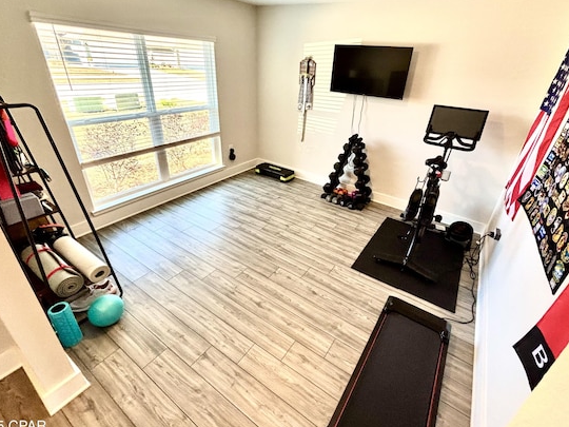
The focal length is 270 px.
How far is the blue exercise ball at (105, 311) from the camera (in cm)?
184.6
